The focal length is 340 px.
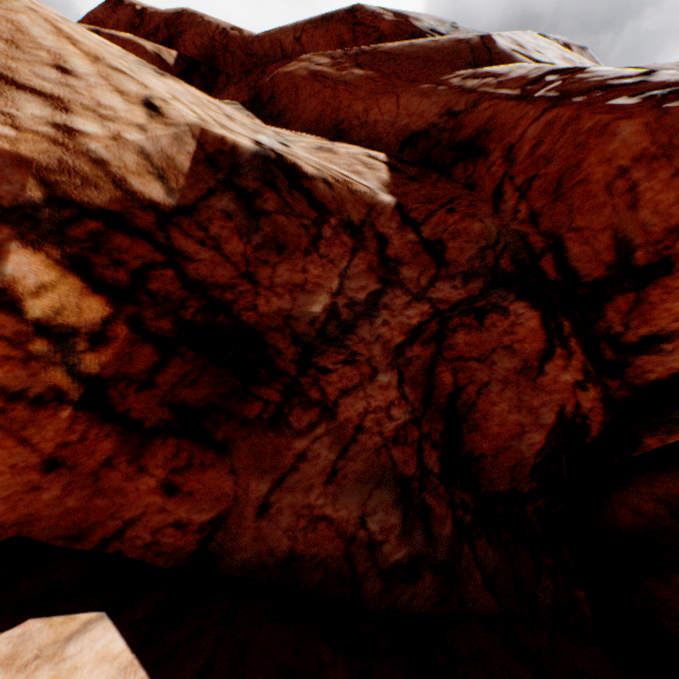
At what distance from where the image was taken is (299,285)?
4707 mm

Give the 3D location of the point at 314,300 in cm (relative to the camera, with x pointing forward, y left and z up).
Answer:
(473, 35, 54)

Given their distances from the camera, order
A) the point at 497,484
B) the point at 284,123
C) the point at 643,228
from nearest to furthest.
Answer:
1. the point at 643,228
2. the point at 497,484
3. the point at 284,123

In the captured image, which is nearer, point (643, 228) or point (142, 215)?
point (142, 215)

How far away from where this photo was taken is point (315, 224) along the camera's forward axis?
497cm

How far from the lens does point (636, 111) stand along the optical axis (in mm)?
4684

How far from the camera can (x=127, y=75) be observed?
4246 mm

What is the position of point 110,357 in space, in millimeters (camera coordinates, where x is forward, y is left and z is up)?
(3592, 2419, -185)

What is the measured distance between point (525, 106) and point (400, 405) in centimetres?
560

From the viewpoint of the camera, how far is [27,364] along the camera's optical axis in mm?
3012

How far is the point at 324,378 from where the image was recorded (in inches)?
184

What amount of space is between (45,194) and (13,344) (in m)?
1.37

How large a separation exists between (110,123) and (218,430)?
375 cm

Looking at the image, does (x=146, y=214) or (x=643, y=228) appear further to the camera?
(x=643, y=228)

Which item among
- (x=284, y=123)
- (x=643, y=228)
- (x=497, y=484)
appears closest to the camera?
(x=643, y=228)

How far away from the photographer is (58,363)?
3.21 meters

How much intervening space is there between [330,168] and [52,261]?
159 inches

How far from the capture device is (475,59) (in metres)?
8.83

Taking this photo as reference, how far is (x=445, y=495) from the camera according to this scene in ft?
16.3

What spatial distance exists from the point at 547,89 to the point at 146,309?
7580 millimetres

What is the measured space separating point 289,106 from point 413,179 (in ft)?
20.0

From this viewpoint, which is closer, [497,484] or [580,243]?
[580,243]

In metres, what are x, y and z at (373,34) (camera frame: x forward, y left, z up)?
(12.34, -1.25, 11.09)
